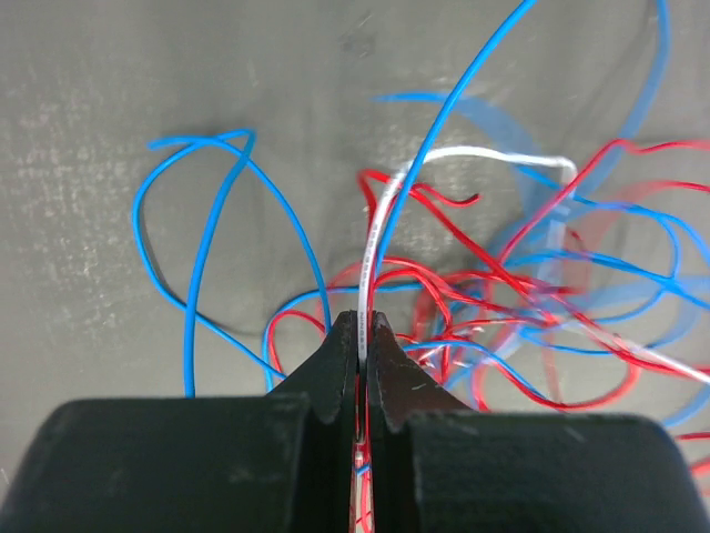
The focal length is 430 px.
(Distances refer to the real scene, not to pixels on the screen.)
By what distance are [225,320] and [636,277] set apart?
0.190m

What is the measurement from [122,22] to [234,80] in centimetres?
3.3

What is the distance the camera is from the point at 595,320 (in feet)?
0.697

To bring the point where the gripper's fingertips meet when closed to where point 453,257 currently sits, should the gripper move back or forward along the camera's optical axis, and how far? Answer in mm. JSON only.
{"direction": "forward", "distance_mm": 29}

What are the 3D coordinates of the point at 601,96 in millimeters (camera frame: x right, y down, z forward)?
(92, -65, 164)

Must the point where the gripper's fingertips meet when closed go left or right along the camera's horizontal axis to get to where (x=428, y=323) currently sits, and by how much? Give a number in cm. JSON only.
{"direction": "right", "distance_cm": 2.9}

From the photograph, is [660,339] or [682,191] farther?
[660,339]

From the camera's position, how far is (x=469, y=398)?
214 mm

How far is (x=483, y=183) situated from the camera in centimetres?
16.8

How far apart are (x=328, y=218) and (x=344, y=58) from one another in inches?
2.12

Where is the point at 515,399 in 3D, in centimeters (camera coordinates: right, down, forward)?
(7.9, 6.8, 22.1)

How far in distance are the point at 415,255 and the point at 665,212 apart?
0.120 metres

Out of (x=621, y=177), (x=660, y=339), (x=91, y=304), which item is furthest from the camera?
(x=660, y=339)

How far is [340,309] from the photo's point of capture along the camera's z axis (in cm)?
17.7

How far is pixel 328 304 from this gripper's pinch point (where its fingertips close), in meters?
0.029

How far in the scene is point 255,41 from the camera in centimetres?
13.1

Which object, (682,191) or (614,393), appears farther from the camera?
(614,393)

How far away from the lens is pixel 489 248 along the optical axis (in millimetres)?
181

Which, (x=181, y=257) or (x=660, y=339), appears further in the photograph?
(x=660, y=339)

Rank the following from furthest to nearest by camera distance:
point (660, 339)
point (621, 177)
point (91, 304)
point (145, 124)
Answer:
point (660, 339), point (621, 177), point (91, 304), point (145, 124)

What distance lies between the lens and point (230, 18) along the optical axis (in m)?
0.127

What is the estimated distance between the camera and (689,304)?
22.4 centimetres

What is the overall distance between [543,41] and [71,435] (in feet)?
0.566

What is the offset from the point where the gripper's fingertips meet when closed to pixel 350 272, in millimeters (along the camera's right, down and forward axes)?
(-5, -17, 22)

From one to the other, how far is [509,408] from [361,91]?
13.1 centimetres

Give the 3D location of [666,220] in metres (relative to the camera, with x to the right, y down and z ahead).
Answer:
(0.140, -0.021, 0.197)

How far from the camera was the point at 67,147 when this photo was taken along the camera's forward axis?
0.131 m
